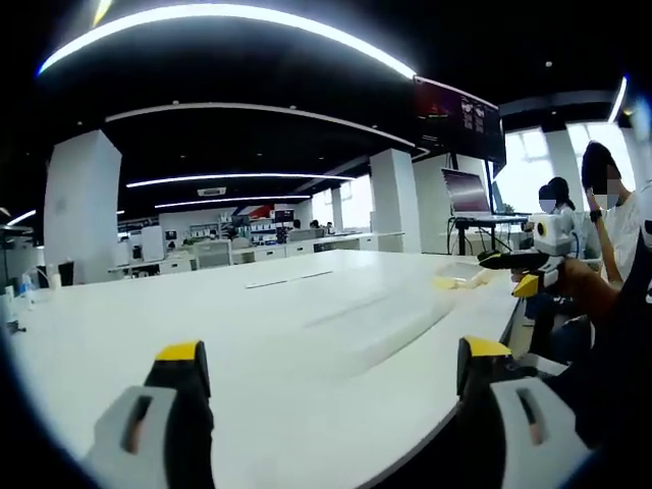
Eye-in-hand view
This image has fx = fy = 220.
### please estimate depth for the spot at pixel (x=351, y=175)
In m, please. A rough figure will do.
Around 5.46 meters

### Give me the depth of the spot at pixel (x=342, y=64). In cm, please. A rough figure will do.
Around 188 centimeters

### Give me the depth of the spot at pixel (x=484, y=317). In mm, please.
Around 245 millimeters

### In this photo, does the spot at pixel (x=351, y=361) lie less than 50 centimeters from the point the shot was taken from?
Yes

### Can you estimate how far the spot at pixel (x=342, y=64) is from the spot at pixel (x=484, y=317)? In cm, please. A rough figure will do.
Around 274 centimeters

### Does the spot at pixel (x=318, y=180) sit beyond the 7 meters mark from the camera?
No

